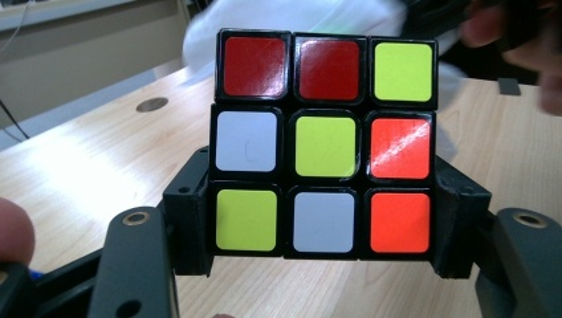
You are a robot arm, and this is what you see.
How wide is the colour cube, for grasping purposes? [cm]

6.2

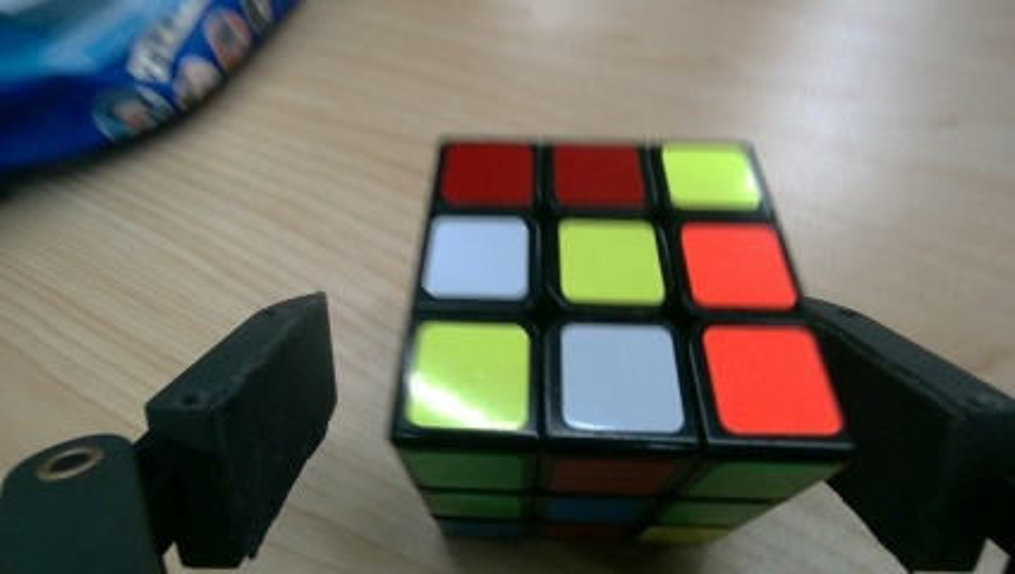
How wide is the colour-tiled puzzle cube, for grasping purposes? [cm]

4.8

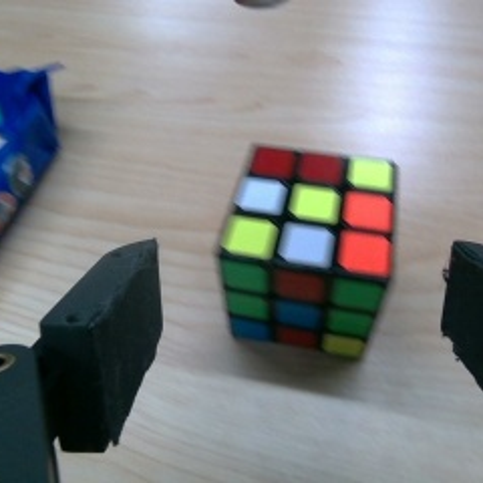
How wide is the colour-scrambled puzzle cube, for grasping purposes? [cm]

5.5

